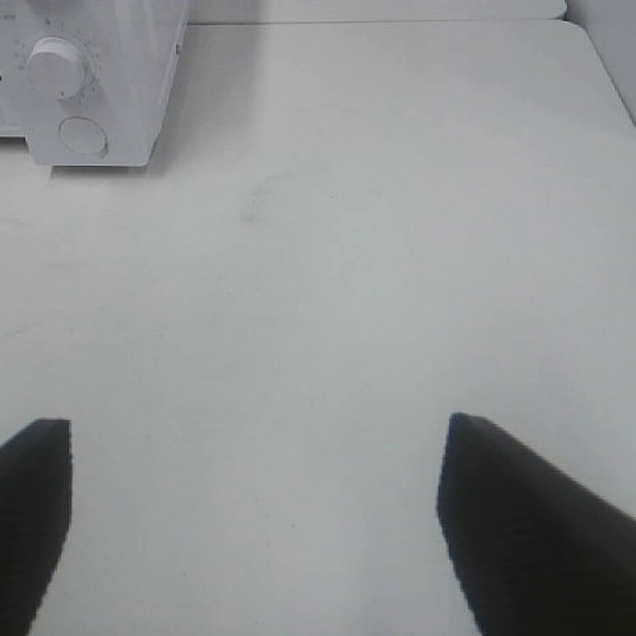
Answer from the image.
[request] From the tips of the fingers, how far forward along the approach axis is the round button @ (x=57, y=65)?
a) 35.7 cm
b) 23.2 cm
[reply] a
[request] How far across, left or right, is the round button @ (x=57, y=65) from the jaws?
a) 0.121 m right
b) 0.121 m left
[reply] b
